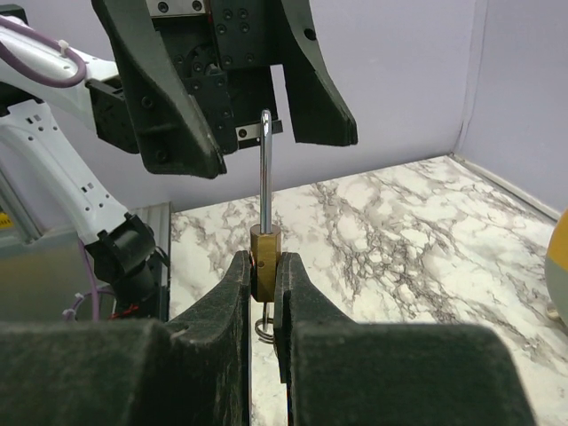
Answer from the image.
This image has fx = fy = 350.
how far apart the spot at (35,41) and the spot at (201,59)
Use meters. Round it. 0.26 meters
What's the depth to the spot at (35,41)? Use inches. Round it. 14 inches
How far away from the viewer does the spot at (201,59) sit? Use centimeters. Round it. 21 centimeters
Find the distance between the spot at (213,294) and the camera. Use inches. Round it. 4 inches
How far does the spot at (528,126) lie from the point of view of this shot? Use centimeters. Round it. 70 centimeters
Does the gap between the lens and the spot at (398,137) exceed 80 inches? no
